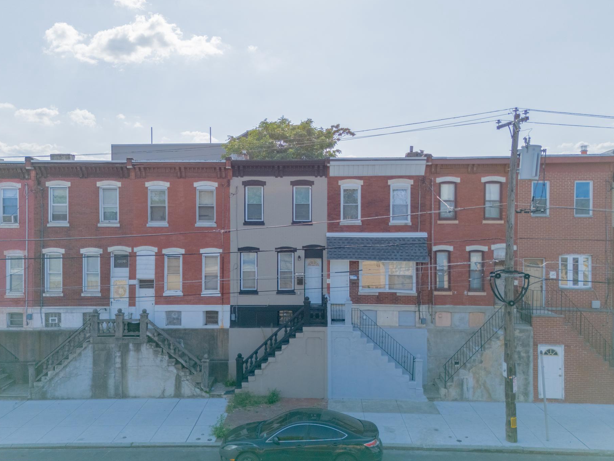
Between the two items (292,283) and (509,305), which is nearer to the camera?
(509,305)

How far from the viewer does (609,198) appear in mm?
20617

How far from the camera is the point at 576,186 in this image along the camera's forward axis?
68.1 feet

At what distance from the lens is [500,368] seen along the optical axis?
62.3ft

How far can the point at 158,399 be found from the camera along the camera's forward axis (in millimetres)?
19425

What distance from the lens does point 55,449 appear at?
14768 mm

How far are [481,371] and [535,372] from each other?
1.98 m

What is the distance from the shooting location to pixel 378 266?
21.5 metres

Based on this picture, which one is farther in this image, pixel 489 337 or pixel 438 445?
pixel 489 337

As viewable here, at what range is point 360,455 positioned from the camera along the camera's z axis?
42.1ft

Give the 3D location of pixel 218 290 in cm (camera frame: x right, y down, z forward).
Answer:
(-385, 260, 2156)

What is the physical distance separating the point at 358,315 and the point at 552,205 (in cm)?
917

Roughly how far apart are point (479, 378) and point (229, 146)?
917 inches

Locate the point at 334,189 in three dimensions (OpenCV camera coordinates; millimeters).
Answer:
(1194, -1766, 21472)

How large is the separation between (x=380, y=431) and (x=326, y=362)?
407cm

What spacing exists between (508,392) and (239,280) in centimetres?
1136

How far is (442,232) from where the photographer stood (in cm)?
2113

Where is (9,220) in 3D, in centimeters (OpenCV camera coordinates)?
(-1294, -43, 2147)

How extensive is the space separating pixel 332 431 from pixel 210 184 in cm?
1210

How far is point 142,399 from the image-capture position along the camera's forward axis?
63.4 ft

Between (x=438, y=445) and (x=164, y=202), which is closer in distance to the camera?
(x=438, y=445)
